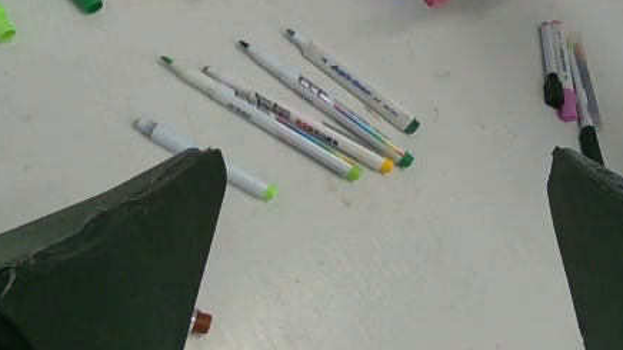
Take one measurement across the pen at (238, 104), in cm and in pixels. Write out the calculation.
Real size ≈ 13.4 cm
Endpoints: (161, 57), (358, 177)
Size in the image = sqrt((358 - 161)^2 + (177 - 57)^2) = 231 px
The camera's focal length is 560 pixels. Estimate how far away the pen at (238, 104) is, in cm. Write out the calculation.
Depth = focal length * real size / size in the image = 560 * 13.4 / 231 = 32.5 cm
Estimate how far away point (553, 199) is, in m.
0.14
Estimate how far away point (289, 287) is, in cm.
28.8
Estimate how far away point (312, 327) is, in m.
0.28
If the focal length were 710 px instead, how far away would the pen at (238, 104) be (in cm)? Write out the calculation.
Depth = focal length * real size / size in the image = 710 * 13.4 / 231 = 41.2 cm
